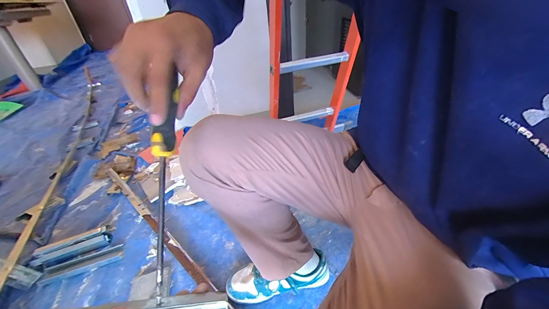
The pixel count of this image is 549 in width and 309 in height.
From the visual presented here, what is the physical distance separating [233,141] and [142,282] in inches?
23.60

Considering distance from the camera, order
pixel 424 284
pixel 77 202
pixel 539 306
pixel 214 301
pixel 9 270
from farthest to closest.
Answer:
pixel 77 202 → pixel 9 270 → pixel 424 284 → pixel 214 301 → pixel 539 306

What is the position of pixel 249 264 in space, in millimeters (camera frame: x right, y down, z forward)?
(-69, 312, 667)

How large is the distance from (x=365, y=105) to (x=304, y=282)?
0.474 metres

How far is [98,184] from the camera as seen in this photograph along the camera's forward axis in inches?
43.19

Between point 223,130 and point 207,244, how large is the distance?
57.1 centimetres

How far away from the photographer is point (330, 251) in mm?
728

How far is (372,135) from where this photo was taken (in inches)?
14.85

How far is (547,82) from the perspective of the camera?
14.7cm

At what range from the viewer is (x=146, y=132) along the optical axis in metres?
1.419

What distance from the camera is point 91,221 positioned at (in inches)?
36.25

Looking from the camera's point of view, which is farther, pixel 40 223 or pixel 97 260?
pixel 40 223

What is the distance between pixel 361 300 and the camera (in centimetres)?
28.3

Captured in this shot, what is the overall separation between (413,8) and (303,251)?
0.501 meters

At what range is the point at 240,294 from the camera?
0.612m

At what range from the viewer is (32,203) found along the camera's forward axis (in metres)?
1.028

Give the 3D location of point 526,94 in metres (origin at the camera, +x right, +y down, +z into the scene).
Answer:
(0.168, -0.040, 0.157)

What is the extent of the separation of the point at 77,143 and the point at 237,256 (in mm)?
1275

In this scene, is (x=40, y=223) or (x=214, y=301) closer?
(x=214, y=301)

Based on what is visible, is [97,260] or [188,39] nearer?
[188,39]

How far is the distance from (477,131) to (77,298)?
985 mm

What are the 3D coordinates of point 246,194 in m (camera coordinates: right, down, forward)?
(-0.045, 0.066, 0.387)

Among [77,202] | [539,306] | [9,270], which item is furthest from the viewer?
[77,202]
